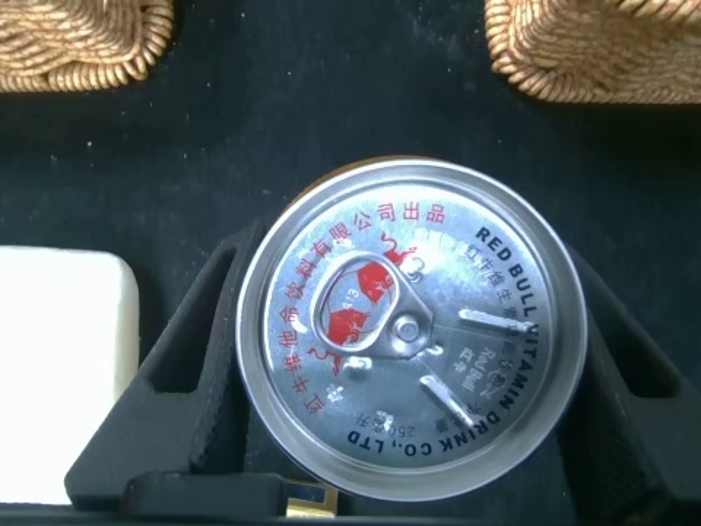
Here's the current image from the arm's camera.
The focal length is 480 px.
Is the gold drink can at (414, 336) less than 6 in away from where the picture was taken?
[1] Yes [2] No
1
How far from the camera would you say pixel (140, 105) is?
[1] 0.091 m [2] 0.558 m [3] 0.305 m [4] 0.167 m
4
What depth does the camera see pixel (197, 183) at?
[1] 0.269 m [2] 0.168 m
2
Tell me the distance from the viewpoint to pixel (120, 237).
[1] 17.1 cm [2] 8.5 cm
1
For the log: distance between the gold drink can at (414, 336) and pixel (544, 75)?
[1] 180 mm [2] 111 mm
2
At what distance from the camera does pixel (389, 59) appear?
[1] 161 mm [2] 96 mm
1
